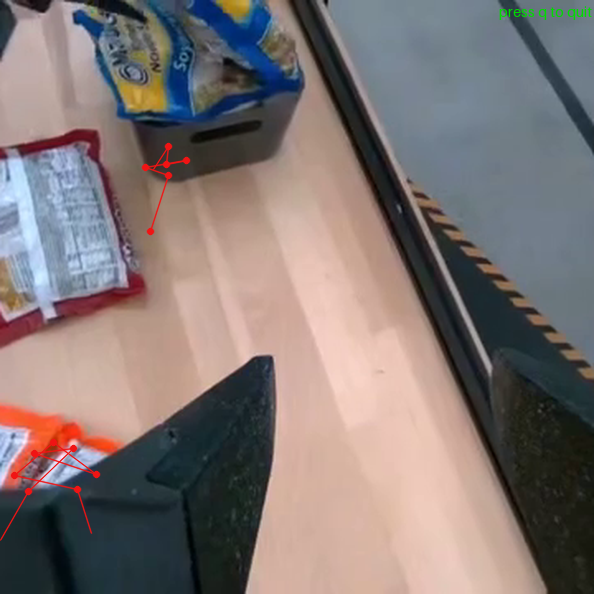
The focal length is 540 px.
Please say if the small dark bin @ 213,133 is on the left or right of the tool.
Left.
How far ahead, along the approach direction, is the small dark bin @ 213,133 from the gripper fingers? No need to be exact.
330 mm.
